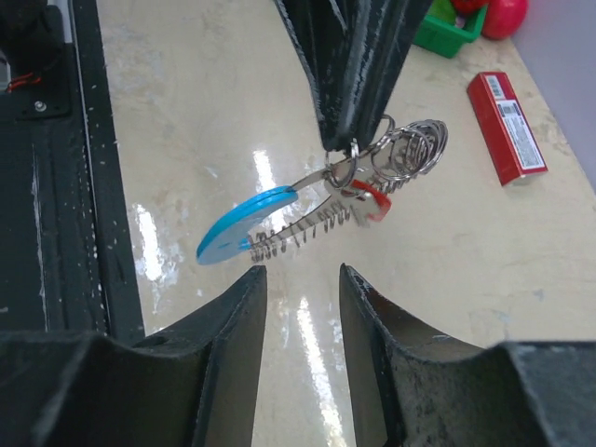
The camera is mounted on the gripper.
At what distance from the camera does the spot at pixel (215,423) appear? [mm] Just the number. 68
Farther one, the spot at pixel (345,409) or the spot at pixel (66,362)? spot at pixel (345,409)
Does the spot at pixel (84,258) appear deeper in the image than the spot at pixel (195,115)? nope
Compute the depth of the spot at pixel (387,42) in camera coordinates. [mm] Just the number. 112
How much distance separates the camera from the spot at pixel (71,174)? [mm] Just the number. 482
What is the Euclidean distance between the spot at pixel (215,423) and the spot at pixel (387,42)? [mm] Just the number. 112
Estimate the true distance between the spot at pixel (71,174) and the spot at pixel (195,115). [mm] Just the number. 185
